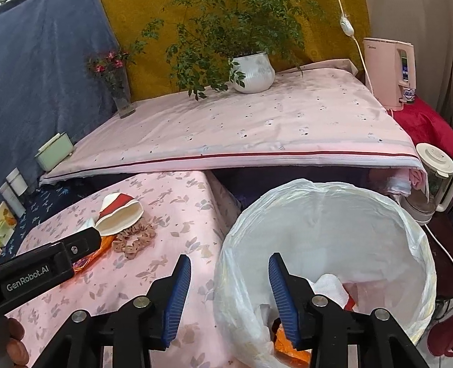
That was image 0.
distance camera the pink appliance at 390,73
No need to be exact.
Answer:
The depth is 47 cm.
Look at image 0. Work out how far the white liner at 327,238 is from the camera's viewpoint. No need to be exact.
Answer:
About 32 cm from the camera.
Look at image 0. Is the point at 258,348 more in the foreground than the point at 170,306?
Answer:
no
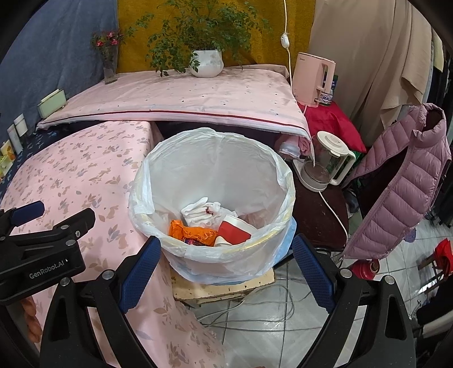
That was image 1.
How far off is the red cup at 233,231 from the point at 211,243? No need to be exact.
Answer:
Just about 5 cm.
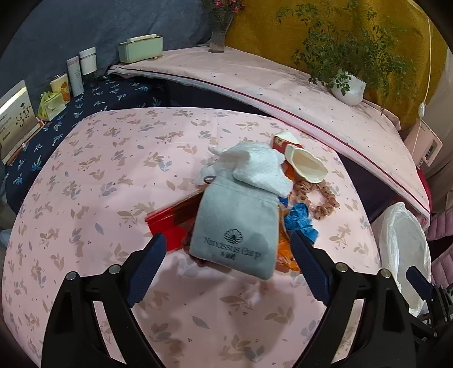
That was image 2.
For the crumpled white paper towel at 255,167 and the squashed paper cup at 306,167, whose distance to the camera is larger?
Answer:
The squashed paper cup is farther.
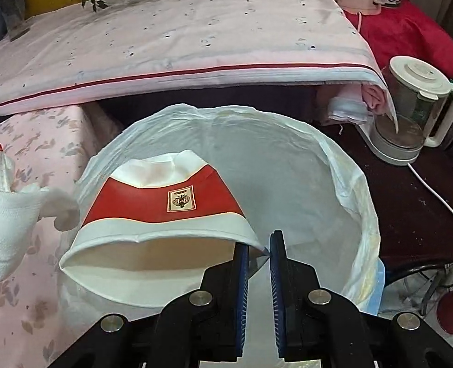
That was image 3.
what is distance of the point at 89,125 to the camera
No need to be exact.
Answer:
39 cm.
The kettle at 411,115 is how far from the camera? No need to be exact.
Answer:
Roughly 49 cm from the viewpoint.
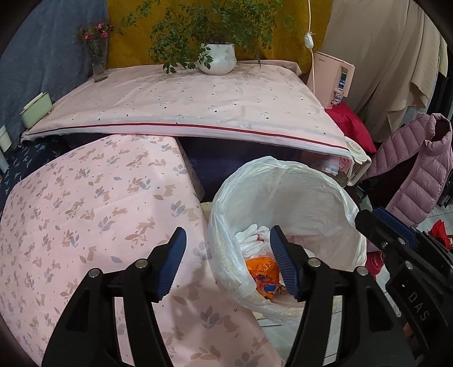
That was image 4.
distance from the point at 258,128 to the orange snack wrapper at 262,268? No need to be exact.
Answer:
About 29 cm apart.
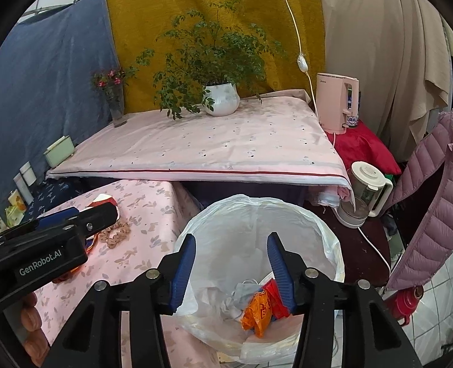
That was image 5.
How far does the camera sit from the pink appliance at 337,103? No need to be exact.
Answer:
It's 56 cm away.
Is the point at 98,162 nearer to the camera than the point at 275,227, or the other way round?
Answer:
The point at 275,227 is closer to the camera.
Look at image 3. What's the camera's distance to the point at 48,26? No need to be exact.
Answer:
The point at 48,26 sits about 74 cm away.
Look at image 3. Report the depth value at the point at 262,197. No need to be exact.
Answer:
Its depth is about 34 cm.
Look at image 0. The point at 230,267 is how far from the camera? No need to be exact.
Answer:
Maybe 21 cm.
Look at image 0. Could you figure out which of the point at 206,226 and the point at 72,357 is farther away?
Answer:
The farther one is the point at 206,226.
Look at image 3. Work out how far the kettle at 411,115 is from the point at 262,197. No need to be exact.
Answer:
~40 cm
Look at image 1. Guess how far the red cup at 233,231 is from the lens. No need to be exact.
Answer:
Close to 35 cm.
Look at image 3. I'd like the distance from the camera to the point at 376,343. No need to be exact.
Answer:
Roughly 6 cm from the viewpoint.
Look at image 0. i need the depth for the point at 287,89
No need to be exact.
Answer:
It's 66 cm away.
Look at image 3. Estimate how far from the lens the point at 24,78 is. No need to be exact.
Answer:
41 cm from the camera.
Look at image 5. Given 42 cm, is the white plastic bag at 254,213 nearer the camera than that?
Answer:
yes
